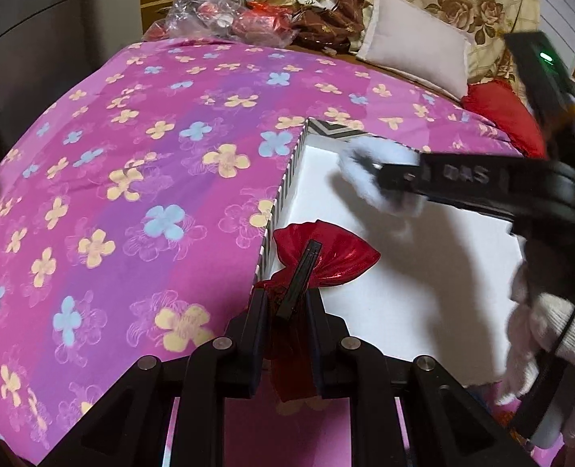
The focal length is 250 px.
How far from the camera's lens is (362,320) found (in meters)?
0.166

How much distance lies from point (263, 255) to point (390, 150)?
0.398ft

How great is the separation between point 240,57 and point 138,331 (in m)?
0.523

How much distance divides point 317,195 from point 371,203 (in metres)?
0.056

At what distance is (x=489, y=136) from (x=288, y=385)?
60.0 centimetres

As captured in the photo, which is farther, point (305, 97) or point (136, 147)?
point (305, 97)

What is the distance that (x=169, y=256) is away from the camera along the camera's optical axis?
0.579 ft

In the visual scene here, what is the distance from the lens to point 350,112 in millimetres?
324

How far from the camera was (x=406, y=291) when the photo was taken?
181mm

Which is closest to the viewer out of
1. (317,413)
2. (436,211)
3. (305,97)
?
(317,413)

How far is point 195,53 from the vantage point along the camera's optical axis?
0.425 m

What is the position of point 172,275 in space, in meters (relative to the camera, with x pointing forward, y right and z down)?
(0.169, -0.085, 0.031)

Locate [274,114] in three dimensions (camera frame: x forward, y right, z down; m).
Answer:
(0.296, -0.017, -0.155)

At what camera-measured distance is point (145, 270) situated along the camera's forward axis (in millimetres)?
167

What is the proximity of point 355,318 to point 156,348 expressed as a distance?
0.465 feet

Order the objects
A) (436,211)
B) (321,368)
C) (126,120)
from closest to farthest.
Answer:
(321,368)
(436,211)
(126,120)

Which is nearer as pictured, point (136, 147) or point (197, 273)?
point (197, 273)

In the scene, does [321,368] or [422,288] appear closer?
[321,368]

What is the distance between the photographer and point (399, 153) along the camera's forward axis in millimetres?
164

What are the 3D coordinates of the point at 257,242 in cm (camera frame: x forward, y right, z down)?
(19.3, -2.3, 0.7)

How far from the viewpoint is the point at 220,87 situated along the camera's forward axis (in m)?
0.330

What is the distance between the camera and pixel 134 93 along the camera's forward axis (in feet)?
1.018

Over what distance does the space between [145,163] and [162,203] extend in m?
0.068
